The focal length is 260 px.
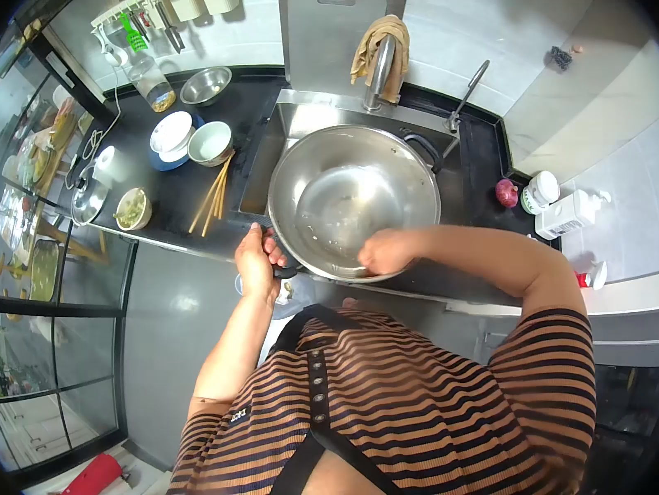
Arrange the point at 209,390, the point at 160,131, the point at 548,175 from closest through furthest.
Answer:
the point at 209,390, the point at 548,175, the point at 160,131

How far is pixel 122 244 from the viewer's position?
46.61 inches

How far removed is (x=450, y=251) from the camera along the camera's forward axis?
27.5 centimetres

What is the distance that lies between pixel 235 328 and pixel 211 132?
503 mm

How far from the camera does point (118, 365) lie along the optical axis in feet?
3.537

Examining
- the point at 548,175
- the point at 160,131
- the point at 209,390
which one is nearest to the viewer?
the point at 209,390

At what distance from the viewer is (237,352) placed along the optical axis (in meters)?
0.307

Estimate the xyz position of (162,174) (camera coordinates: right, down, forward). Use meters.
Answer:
(-0.484, -0.213, 0.602)

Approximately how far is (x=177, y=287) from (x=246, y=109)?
1.029 metres

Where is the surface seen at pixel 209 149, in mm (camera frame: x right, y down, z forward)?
(-302, -248, 558)

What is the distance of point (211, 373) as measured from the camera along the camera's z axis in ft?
0.965

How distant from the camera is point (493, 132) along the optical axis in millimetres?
646

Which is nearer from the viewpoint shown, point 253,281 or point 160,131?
point 253,281

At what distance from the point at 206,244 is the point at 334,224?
1.026ft

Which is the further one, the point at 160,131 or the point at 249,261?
the point at 160,131

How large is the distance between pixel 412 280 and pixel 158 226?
0.660m

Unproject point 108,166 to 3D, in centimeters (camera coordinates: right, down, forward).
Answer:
(-65.9, -24.3, 51.5)

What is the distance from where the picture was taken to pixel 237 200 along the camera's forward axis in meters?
0.570

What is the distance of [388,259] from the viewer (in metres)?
0.338

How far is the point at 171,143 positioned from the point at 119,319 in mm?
1272

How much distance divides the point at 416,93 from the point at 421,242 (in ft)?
1.942

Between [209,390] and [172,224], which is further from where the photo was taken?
[172,224]

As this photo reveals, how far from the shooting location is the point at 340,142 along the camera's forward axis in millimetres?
431
